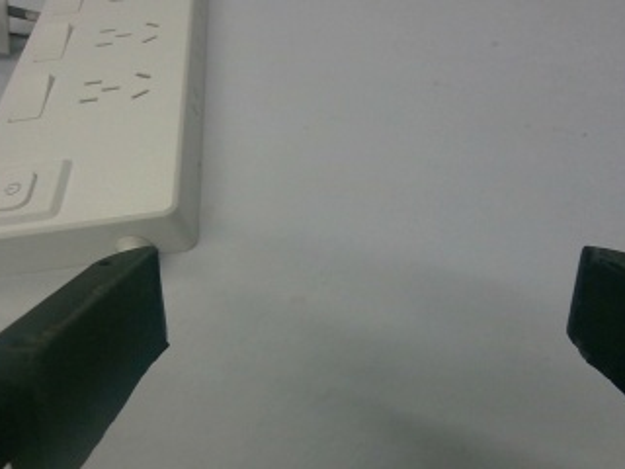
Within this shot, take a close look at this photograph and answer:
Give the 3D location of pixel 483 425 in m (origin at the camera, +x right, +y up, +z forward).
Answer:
(0.054, -0.060, 0.132)

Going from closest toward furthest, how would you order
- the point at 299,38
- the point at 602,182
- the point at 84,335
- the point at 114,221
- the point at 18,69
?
the point at 84,335 < the point at 114,221 < the point at 602,182 < the point at 18,69 < the point at 299,38

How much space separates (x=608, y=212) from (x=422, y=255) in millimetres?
83

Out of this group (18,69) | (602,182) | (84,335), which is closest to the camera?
(84,335)

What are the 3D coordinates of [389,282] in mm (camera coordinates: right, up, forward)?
(30, -18, 162)

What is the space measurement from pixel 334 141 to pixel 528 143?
3.63 inches

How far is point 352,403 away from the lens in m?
0.139

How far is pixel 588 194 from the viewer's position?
0.590 ft

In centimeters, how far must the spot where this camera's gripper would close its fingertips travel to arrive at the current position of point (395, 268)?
5.7

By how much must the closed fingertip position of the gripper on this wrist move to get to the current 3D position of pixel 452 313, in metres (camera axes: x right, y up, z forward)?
(0.039, -0.023, 0.042)

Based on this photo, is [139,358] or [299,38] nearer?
[139,358]

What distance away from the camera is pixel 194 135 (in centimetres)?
19.6

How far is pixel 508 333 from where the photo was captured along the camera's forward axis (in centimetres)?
14.8

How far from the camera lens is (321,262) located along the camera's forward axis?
169 mm

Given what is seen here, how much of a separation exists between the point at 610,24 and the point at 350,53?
16.0cm

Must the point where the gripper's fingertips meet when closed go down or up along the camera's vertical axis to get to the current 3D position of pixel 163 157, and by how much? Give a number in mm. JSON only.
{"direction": "up", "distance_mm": 37}

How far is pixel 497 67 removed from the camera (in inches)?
9.11

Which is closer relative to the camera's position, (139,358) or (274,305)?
(139,358)

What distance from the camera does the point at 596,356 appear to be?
0.267 feet

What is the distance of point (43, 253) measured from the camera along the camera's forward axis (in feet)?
0.540

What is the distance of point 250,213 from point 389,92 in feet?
0.337

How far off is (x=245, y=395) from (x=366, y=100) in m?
0.155

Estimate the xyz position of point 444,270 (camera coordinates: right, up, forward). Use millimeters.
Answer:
(51, -14, 164)

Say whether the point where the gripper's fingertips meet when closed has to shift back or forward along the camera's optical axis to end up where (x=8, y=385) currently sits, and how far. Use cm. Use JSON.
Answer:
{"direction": "back", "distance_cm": 5.3}

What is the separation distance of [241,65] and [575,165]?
0.182 metres

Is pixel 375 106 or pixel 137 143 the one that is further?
pixel 375 106

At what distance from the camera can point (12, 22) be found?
26.2 centimetres
